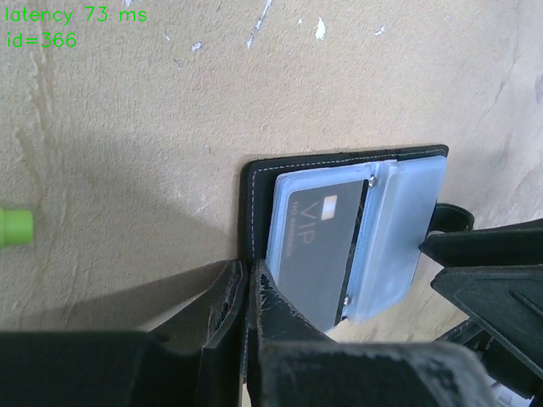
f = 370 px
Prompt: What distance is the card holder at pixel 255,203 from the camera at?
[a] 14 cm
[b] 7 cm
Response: [a] 14 cm

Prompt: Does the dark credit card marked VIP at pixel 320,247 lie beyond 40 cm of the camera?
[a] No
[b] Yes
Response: [a] No

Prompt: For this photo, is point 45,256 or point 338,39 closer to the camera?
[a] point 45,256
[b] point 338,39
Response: [a] point 45,256

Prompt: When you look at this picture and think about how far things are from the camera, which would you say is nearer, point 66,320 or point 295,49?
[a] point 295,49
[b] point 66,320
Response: [b] point 66,320

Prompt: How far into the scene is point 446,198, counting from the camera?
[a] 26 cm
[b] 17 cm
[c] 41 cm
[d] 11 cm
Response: [a] 26 cm

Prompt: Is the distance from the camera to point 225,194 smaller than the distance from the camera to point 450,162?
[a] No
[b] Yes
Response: [b] Yes

